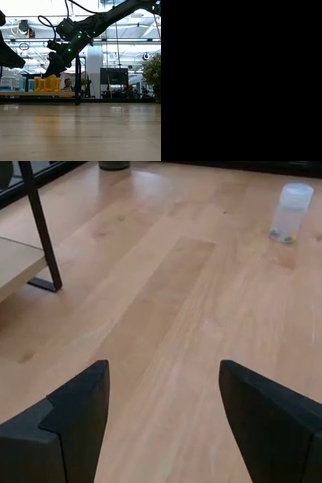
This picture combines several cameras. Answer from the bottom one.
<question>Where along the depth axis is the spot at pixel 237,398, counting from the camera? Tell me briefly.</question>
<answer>Roughly 9.1 centimeters.</answer>
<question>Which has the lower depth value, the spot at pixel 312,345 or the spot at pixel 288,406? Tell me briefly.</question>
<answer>Looks like the spot at pixel 288,406.</answer>
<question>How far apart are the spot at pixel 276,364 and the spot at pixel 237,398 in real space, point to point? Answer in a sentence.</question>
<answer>That's roughly 16.5 centimeters.</answer>
